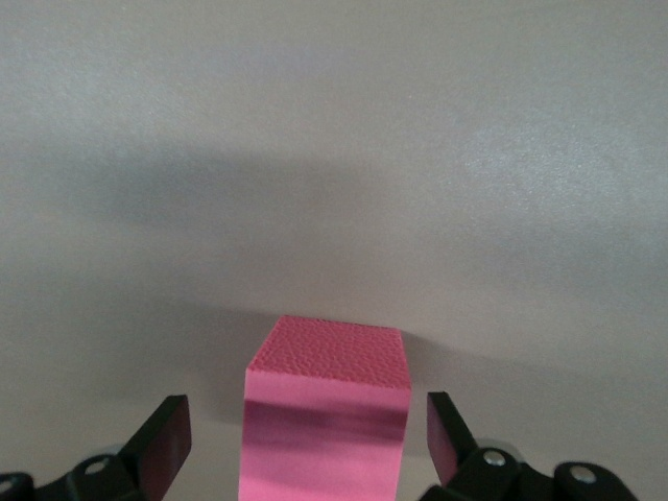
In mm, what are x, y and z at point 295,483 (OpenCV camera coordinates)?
(-15, 88, 152)

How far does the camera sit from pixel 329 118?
18.3cm

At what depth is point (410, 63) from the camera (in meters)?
0.176

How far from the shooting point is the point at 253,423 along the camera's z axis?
14.9 centimetres

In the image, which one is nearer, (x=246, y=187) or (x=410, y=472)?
(x=246, y=187)

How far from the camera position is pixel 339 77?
0.590ft

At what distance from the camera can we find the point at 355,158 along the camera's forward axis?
18.6 cm

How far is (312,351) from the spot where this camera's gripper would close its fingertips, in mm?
19

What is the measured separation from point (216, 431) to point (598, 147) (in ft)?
0.771

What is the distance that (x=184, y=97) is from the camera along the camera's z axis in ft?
0.612

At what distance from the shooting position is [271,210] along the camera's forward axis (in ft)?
0.635

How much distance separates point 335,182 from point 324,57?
5.5 cm

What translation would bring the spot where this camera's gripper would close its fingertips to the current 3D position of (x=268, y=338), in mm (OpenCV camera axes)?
(-19, -22, 11)

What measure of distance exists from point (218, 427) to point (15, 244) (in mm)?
143

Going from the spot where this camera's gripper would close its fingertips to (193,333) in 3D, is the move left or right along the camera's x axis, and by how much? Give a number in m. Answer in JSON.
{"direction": "left", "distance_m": 0.063}

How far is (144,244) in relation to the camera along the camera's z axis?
0.202 metres

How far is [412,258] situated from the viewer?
0.632ft

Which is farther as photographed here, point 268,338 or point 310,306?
point 310,306

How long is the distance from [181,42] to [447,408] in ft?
0.620

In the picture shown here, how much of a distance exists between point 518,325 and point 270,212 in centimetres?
13.1

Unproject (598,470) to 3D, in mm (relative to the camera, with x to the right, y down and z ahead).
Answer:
(62, 52, 95)

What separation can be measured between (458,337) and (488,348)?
0.016 m

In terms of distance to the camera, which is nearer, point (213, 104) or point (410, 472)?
point (213, 104)

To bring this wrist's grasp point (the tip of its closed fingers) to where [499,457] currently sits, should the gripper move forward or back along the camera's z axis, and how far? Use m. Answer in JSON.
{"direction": "back", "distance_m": 0.061}

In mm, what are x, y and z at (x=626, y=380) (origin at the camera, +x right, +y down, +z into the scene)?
(142, 63, 195)
